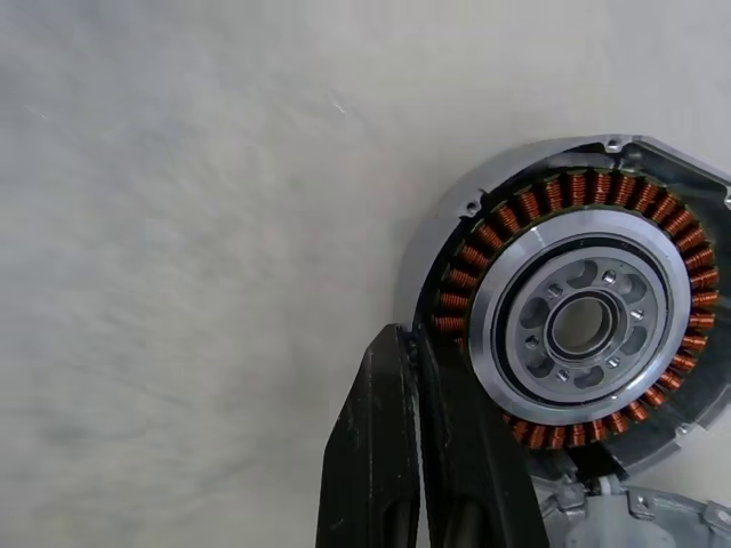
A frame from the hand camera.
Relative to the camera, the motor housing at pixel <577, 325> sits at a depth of 0.107 m.
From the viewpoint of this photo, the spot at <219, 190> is 0.115 m away.
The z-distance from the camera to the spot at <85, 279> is 0.108 m.
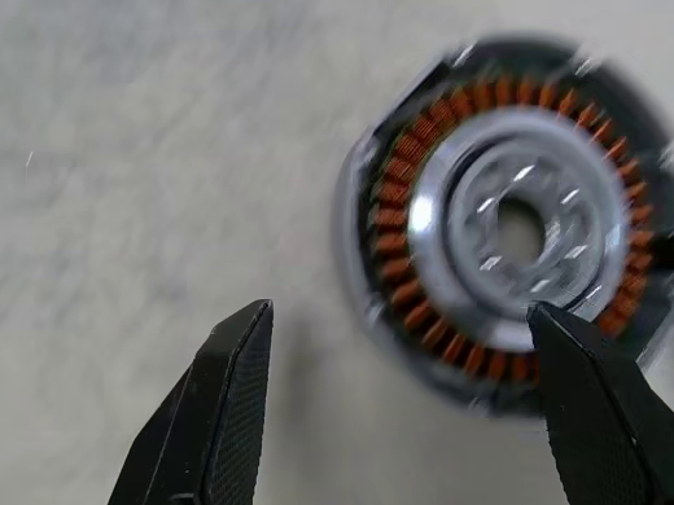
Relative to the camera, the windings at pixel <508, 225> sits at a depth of 0.129 m.
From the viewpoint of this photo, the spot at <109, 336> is 0.119 m away.
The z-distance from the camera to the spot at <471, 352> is 0.118 m.
